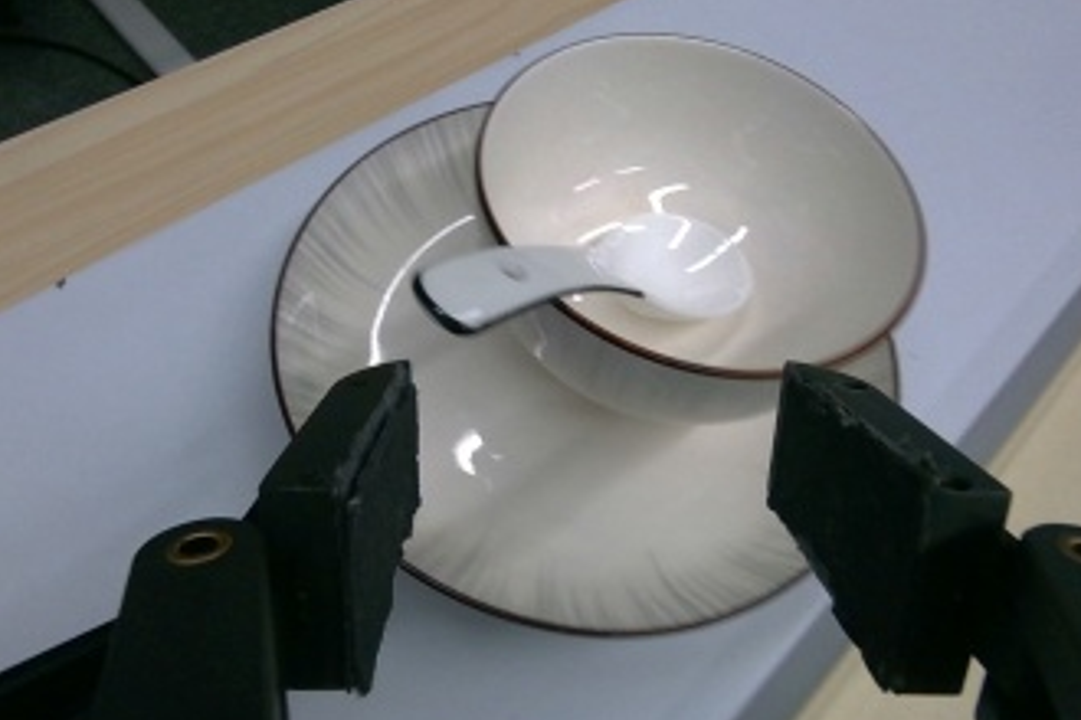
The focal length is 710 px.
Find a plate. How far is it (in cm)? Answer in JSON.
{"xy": [597, 528], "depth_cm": 20.0}
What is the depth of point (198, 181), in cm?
28.3
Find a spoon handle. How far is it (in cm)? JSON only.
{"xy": [489, 283], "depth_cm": 13.8}
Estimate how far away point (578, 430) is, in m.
0.214
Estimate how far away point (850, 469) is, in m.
0.081
